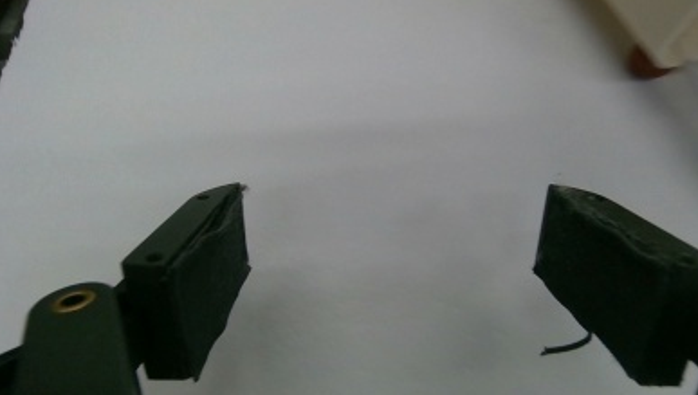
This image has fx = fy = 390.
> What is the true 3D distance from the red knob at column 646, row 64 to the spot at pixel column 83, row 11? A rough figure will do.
248 mm
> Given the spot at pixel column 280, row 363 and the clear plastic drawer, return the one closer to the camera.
Clear plastic drawer not found
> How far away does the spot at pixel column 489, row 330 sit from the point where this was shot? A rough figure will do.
111 mm
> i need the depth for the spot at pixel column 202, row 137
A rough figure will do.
145 mm
